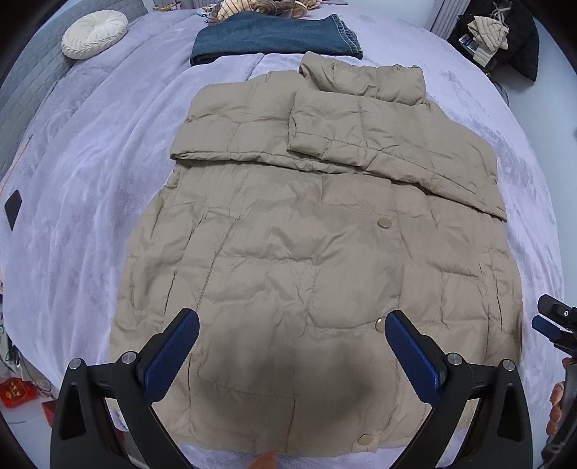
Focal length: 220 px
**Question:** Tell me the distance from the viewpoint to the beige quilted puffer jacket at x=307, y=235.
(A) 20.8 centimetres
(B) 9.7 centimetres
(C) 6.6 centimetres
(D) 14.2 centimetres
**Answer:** (A)

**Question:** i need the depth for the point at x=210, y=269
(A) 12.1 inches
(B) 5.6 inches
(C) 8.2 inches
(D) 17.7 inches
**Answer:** (C)

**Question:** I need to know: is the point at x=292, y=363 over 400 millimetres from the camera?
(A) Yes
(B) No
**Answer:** (B)

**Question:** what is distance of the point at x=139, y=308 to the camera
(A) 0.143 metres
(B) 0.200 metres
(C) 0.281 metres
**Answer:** (B)

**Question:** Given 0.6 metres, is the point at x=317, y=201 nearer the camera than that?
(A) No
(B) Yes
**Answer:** (B)

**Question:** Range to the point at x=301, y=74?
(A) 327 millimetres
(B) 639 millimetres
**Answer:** (A)

